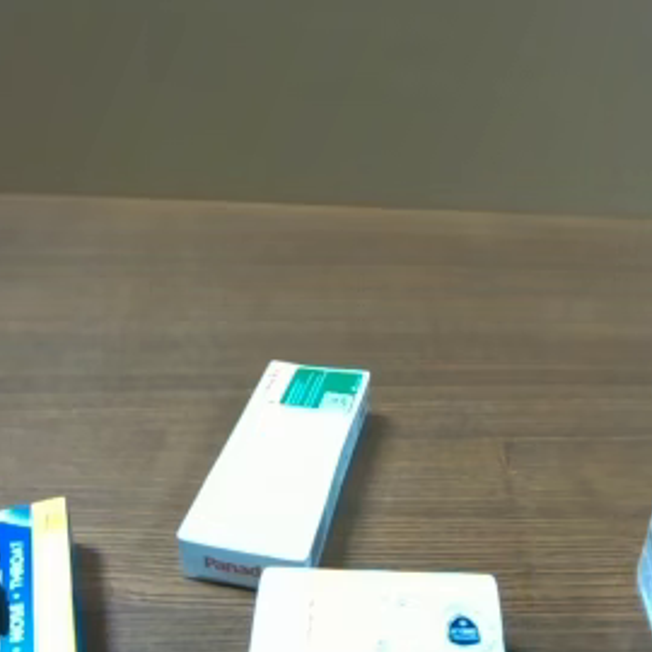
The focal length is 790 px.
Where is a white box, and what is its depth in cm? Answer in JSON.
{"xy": [262, 513], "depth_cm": 30.0}
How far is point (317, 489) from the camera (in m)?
0.313
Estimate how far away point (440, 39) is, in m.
0.558
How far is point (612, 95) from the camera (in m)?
0.582
